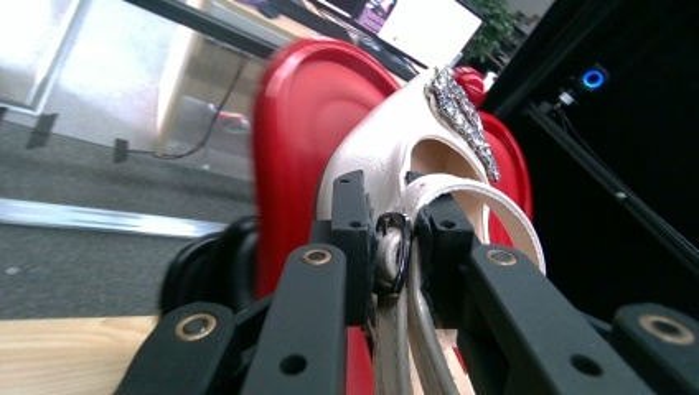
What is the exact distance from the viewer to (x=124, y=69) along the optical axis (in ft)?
5.855

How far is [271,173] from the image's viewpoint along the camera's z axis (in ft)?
0.600

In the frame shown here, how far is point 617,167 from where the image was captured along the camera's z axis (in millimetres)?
1093

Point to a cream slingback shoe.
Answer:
(412,148)

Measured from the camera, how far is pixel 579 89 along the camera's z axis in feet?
4.075

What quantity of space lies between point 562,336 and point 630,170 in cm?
129.5

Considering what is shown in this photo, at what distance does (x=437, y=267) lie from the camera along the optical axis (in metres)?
0.084

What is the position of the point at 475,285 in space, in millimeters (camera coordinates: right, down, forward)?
(25, 18, 71)

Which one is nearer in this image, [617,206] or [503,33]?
[617,206]

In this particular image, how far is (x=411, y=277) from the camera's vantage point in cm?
8.9

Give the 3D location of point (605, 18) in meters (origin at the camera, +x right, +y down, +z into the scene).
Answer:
(0.803, -0.562, 1.113)

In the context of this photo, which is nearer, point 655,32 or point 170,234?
point 655,32

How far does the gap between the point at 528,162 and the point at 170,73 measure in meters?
1.472

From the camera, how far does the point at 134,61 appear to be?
1.837 meters

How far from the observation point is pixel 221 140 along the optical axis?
6.057 ft

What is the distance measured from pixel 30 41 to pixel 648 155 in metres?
2.335

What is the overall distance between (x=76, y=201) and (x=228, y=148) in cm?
74.2

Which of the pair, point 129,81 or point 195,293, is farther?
point 129,81
